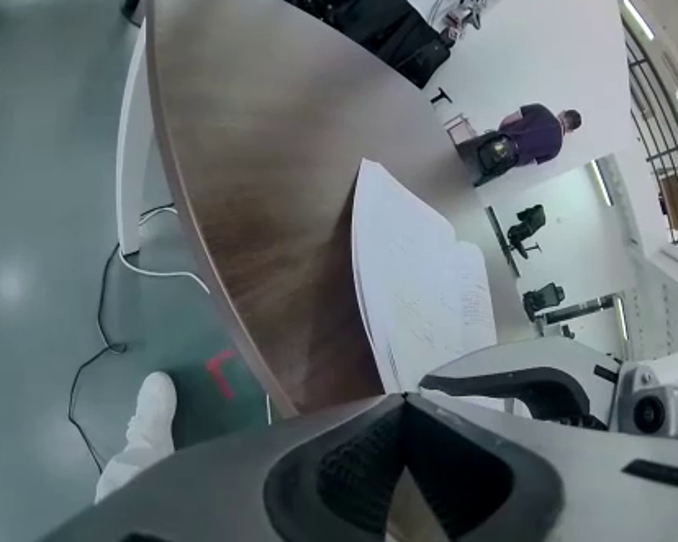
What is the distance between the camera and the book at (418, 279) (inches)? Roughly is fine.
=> 10 inches
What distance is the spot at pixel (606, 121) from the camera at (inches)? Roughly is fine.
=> 50 inches
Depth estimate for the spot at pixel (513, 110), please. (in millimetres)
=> 1789 millimetres
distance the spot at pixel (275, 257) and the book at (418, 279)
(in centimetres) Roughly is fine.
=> 15 centimetres
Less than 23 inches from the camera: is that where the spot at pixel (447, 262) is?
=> Yes
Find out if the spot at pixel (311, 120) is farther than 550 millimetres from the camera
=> No
